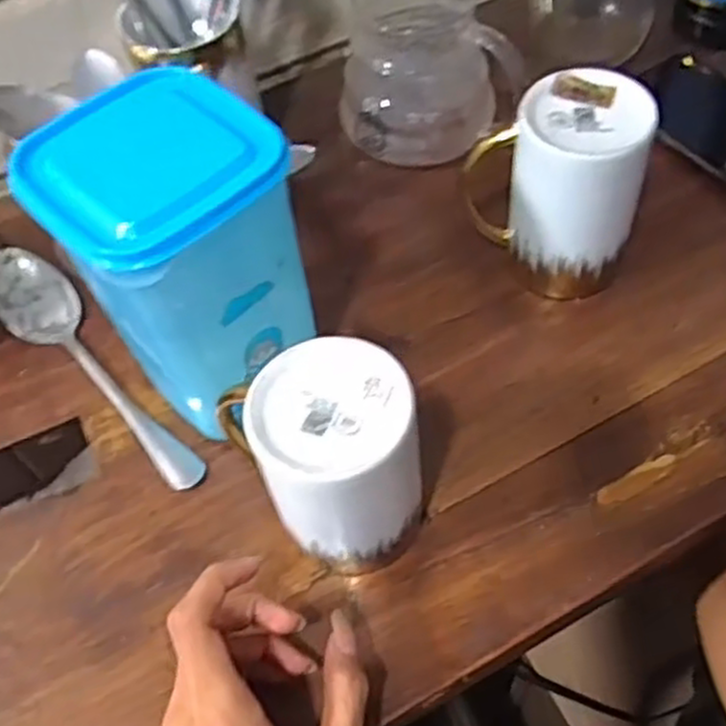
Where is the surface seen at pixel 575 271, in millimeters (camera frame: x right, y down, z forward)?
(123, -48, 442)

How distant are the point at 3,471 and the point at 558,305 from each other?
66.4 cm

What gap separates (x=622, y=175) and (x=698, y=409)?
13.0cm

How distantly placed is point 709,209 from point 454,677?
0.33m

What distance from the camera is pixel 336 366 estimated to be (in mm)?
328

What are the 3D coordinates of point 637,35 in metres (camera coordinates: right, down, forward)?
(0.200, -0.228, 0.579)

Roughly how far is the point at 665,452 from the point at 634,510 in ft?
0.13

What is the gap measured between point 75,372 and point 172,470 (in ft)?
0.31

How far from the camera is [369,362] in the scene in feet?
1.07

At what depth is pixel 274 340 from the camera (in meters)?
0.39

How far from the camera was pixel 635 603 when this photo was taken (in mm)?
643

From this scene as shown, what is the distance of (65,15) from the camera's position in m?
0.51

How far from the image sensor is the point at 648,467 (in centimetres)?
39.3

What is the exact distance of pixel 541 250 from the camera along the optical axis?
44.3 centimetres

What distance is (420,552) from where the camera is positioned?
379 millimetres

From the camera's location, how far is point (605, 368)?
43.4 cm

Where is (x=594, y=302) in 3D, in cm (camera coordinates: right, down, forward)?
(14.0, -3.3, 46.1)
